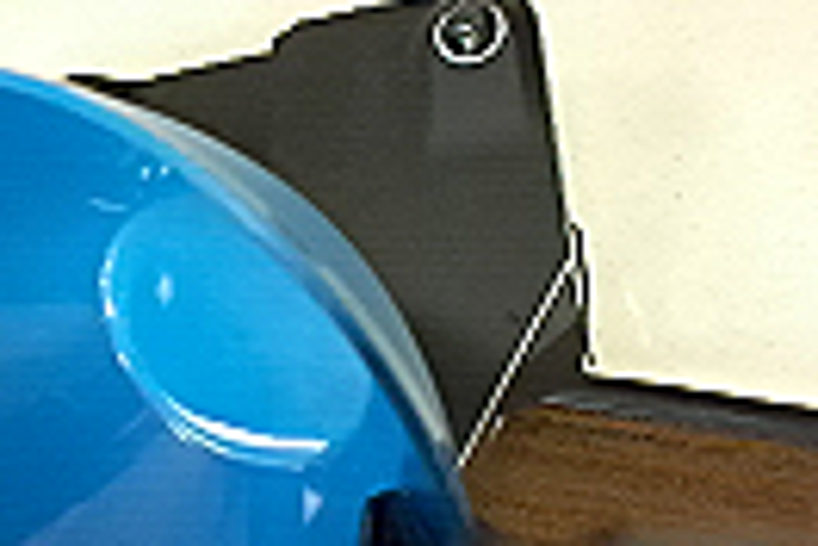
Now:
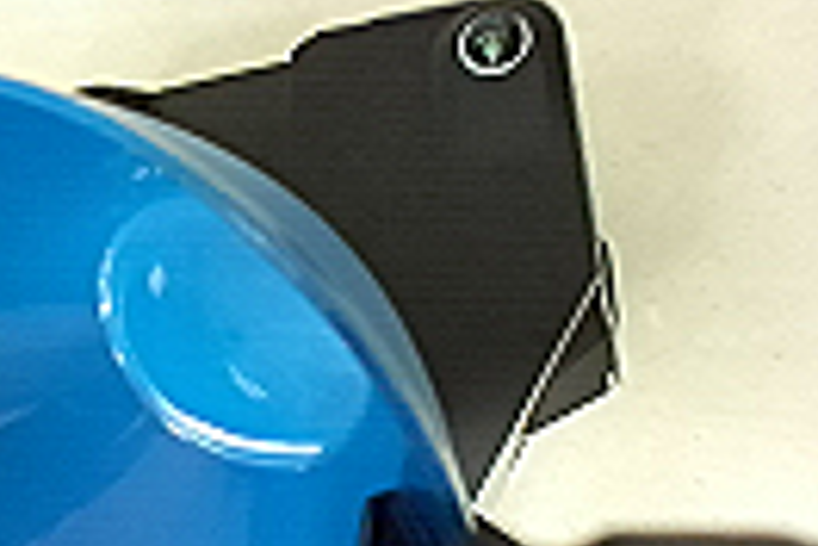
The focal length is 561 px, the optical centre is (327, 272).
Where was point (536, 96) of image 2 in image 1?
[511, 83]
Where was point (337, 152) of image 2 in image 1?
[317, 141]
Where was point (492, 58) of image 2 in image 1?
[468, 47]
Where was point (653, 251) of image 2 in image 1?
[629, 237]
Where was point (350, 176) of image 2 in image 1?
[329, 165]
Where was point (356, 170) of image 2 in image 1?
[335, 159]
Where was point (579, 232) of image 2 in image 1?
[553, 220]
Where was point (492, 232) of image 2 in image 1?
[469, 220]
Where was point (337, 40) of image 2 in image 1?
[318, 28]
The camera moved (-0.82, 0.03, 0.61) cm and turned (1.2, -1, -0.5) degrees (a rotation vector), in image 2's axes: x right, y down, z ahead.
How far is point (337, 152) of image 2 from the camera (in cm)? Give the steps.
In image 1: (317, 141)
Lens distortion: small
With the camera's turn undone = (317, 141) rotated by (-1.2, 1, 0.5) degrees = (328, 153)
Shift in x = 328 - 337 = -9 px, too small to triangulate
Depth ≈ 46.3 cm
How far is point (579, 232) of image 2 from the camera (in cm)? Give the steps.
In image 1: (553, 220)
Lens distortion: small
With the camera's turn undone = (553, 220) rotated by (-1.2, 1, 0.5) degrees = (564, 234)
Shift in x = 564 - 579 = -15 px
Pixels from centre = 564 - 327 = 237 px
Depth = (focal length × move right - pixels from centre × move ahead) / shift = (561 × (-0.82) - 237 × 0.61) / (-15) = (-460.02 - 144.57) / (-15) = -604.59 / (-15) = 40.3 cm
